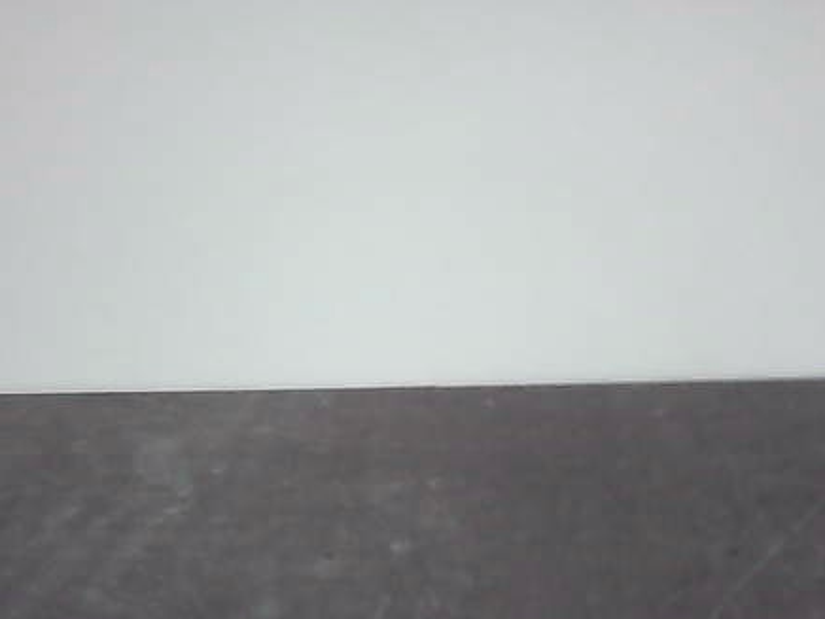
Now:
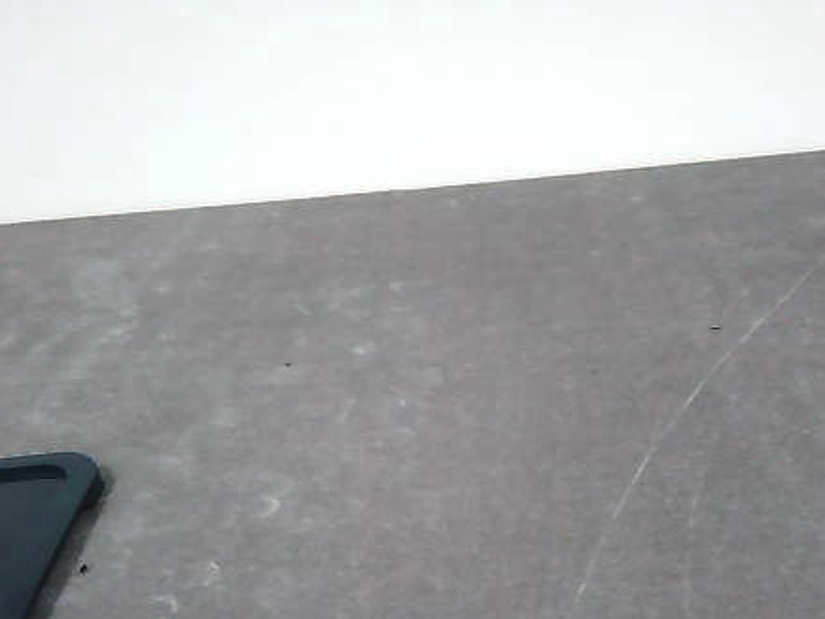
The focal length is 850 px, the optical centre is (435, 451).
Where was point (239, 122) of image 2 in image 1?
[299, 320]
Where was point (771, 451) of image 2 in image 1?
out of view
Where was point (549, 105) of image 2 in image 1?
[581, 322]
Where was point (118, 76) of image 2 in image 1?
[196, 275]
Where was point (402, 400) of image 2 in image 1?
[435, 602]
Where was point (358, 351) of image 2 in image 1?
[395, 547]
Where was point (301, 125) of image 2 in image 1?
[355, 326]
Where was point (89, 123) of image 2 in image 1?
[165, 313]
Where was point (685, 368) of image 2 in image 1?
[704, 591]
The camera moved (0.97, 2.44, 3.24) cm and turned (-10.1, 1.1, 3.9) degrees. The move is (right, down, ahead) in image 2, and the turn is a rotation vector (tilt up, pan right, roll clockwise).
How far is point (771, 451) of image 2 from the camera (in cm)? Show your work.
Match in image 1: out of view, so can't triangulate
Depth by eye ≈ 35.0 cm
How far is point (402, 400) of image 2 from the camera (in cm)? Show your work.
Match in image 1: (435, 602)
Lens distortion: small
Without the rotation = (435, 602) rotated by (10.1, -1.1, -3.9) degrees = (424, 451)
Shift in y = 451 - 400 = 51 px
Pixels from centre = 451 - 451 = 0 px
Depth = (focal length * move down - pixels from centre * move ahead) / shift = (850 * 2.44 - 0 * 3.24) / 51 = (2074 - 0) / 51 = 2074 / 51 = 40.7 cm
